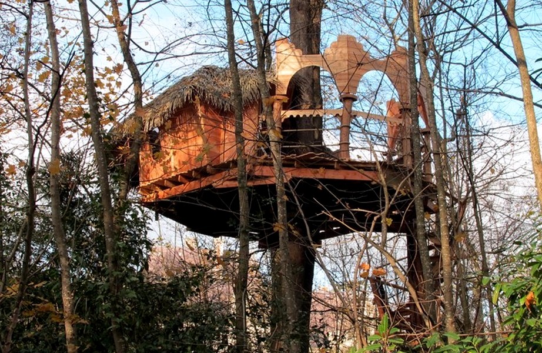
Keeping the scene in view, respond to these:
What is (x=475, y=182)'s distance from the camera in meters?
8.13

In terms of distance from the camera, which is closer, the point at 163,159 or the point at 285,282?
the point at 285,282

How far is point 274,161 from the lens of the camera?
690 centimetres

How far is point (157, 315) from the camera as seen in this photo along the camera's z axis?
7176 mm

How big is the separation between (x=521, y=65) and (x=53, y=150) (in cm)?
348

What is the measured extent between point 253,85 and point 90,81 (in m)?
3.95

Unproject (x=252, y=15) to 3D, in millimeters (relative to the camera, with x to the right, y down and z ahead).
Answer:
(-208, -1806, 7473)

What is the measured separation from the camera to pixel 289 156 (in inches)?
316

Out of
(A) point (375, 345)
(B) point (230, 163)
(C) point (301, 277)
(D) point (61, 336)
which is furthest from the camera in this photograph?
(C) point (301, 277)

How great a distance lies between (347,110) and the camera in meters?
7.89

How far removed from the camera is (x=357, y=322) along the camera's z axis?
4977 millimetres

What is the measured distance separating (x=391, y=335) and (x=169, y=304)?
3.68 metres

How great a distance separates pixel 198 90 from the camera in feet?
29.3

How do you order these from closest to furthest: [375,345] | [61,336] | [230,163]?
[375,345] < [61,336] < [230,163]

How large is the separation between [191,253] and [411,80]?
17.0 ft

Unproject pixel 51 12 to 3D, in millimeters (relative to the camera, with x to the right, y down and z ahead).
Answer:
(-1800, -1347, 5453)

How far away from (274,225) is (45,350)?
268cm

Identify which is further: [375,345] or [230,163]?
[230,163]

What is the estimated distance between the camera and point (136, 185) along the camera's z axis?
10.8 metres

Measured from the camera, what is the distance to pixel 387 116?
29.1 ft

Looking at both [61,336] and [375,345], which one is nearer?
[375,345]

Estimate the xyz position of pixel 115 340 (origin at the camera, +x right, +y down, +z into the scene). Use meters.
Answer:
(-1.38, 1.45, 5.89)

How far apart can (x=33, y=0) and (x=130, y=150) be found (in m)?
2.81
